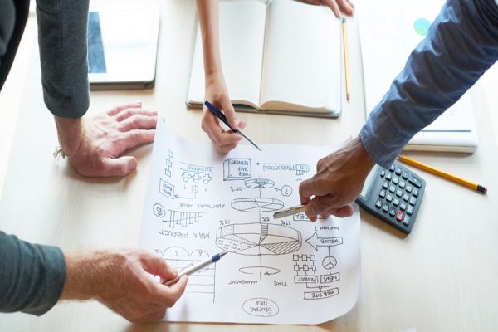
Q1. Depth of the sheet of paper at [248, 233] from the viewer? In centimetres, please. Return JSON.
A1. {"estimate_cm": 133.3}

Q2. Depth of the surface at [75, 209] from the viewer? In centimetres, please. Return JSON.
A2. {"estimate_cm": 135.6}

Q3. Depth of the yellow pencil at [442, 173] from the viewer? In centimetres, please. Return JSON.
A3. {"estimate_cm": 142.8}

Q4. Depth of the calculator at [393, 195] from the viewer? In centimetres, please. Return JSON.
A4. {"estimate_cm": 138.1}

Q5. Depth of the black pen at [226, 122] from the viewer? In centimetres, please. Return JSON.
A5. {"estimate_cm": 142.1}

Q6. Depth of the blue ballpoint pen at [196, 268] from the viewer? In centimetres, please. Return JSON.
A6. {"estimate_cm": 126.2}

